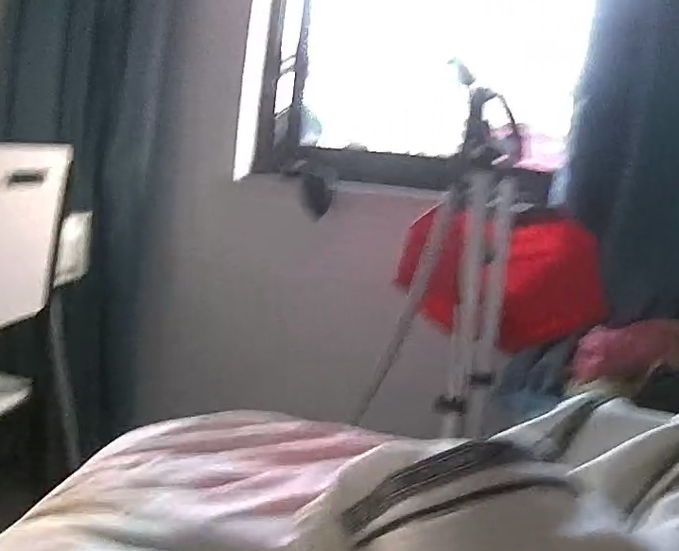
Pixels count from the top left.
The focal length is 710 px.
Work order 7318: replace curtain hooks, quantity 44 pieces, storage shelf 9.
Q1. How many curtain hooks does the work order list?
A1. The work order lists 44 pieces.

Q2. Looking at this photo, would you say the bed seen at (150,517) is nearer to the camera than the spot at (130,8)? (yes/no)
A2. yes

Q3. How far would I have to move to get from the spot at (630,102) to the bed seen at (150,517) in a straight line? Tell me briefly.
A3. Somewhere around 1.46 m.

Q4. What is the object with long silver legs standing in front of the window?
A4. It is a tripod.

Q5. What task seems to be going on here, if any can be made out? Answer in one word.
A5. Unclear

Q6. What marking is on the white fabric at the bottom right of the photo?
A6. It has dark stripes running across it.

